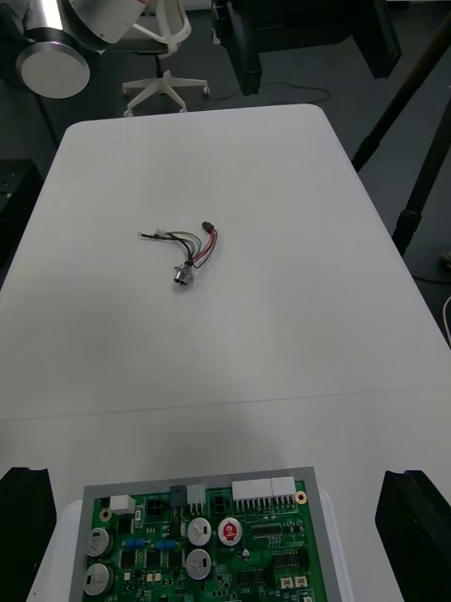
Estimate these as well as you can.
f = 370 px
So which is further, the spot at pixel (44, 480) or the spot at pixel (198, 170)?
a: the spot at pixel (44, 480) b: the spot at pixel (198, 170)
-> b
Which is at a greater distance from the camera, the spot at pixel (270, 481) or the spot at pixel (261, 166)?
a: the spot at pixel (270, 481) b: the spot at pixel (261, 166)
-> b
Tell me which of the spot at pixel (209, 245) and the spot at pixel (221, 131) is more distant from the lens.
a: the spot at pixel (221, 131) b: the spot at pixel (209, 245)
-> a
